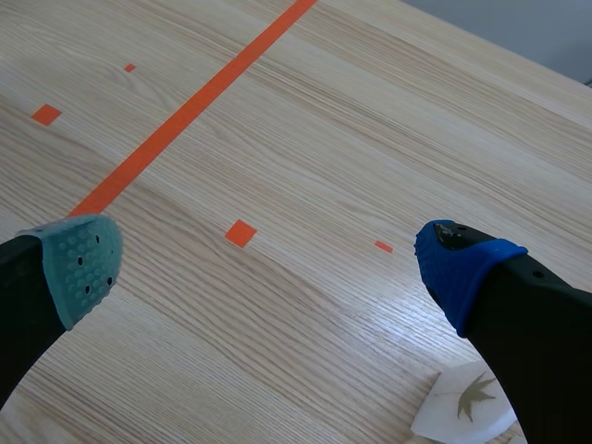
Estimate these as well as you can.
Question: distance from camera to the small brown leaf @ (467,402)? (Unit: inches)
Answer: It's roughly 8 inches from the lens.

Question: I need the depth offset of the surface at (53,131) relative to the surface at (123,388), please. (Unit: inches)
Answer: The surface at (53,131) is farther by 3 inches.

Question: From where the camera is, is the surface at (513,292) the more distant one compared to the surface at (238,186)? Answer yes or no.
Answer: no

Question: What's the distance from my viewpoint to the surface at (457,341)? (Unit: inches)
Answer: 11 inches.

